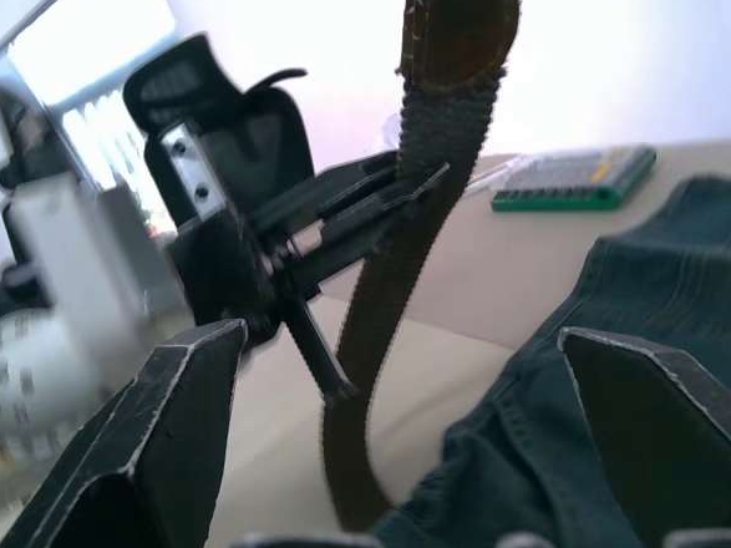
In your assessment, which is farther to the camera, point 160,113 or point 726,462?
point 160,113

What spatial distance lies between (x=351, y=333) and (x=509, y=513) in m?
0.114

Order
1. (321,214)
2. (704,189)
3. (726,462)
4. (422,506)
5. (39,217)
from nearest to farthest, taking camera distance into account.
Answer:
(726,462) < (39,217) < (321,214) < (422,506) < (704,189)

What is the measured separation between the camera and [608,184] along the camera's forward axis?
0.478 m

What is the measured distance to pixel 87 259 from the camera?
14.8 centimetres

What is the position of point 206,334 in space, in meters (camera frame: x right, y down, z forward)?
(-0.028, 0.011, 0.086)

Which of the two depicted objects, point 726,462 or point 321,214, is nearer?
point 726,462

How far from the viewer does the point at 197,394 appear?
75 millimetres

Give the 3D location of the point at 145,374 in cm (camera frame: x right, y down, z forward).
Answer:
(-3.2, 1.5, 7.2)

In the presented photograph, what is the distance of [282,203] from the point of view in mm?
183

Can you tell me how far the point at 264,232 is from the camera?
0.596 feet

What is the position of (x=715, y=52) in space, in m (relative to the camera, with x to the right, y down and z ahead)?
(0.465, -0.294, 0.635)

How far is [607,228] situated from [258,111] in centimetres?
77.2

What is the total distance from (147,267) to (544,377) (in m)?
0.242

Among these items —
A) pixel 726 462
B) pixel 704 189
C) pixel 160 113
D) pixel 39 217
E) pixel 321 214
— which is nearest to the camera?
pixel 726 462

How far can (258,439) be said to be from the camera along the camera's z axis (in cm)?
35.9

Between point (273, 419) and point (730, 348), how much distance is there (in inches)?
11.92

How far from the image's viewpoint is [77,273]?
149 mm

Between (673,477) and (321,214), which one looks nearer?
(673,477)

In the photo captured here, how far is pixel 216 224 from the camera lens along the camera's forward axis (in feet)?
0.536

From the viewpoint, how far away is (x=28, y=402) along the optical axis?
0.171m

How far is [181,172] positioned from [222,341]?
0.113m

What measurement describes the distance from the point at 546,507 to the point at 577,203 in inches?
13.67
